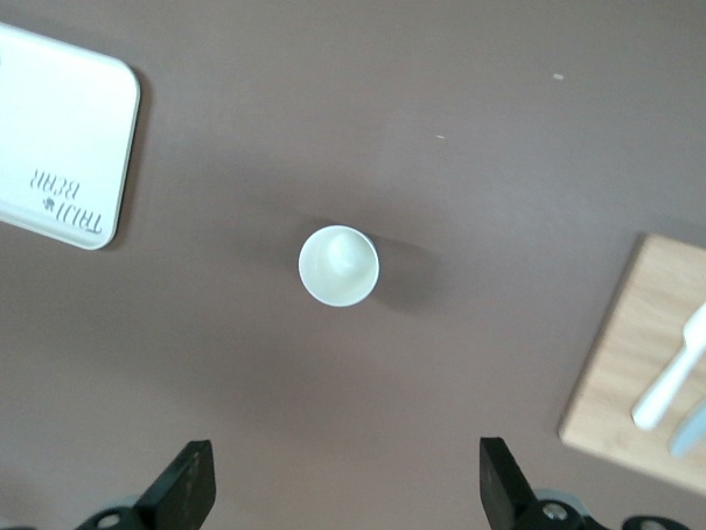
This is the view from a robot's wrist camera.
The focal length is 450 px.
Do we move right or left to line up with the wooden cutting board at 630,351?
Answer:
right
How far in front of the tool tip does the wooden cutting board at 630,351 sit along the approach axis, ignoring sideways offset? Answer in m. No need to be exact.
Answer:
roughly 0.29 m
